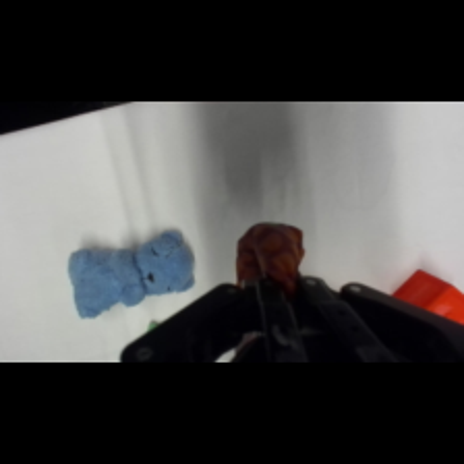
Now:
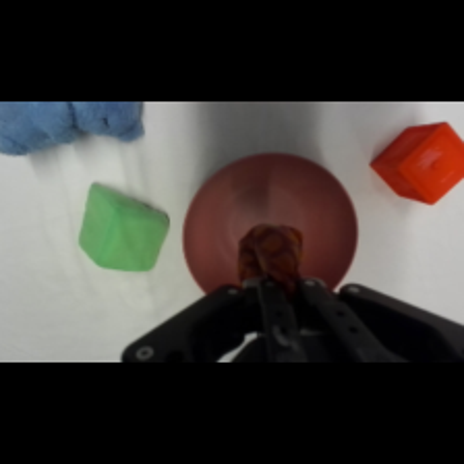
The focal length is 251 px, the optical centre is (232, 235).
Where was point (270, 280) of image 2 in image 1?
on the gripper
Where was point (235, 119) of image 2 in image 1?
hidden
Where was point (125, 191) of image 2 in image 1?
hidden
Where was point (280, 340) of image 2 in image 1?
on the gripper
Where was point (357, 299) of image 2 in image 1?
on the gripper
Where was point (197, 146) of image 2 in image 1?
hidden
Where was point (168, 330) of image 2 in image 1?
on the gripper
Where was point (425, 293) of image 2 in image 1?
out of view
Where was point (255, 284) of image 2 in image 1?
on the gripper
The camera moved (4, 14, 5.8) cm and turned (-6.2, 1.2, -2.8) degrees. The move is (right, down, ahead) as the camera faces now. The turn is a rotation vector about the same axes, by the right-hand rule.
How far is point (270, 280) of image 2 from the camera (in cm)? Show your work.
Match in image 1: it moves with the camera, so can't triangulate
Depth by eye ≈ 12.1 cm
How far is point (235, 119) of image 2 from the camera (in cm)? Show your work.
Match in image 1: hidden, so can't triangulate
Depth by eye ≈ 27.9 cm
